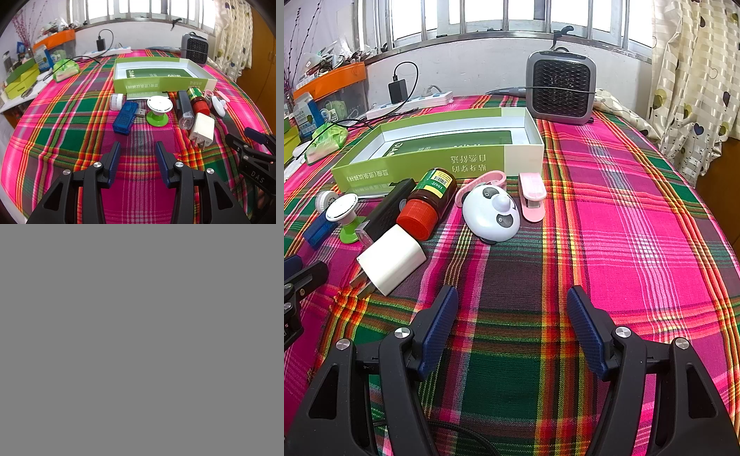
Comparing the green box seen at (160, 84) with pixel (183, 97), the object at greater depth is the green box seen at (160, 84).
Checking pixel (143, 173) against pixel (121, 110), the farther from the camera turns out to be pixel (121, 110).
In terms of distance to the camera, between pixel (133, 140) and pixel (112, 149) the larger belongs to pixel (133, 140).
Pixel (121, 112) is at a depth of 15 centimetres.
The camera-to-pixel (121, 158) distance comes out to 12 centimetres.
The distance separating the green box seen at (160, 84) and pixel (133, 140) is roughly 12 centimetres.
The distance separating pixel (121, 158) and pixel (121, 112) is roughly 6 centimetres.
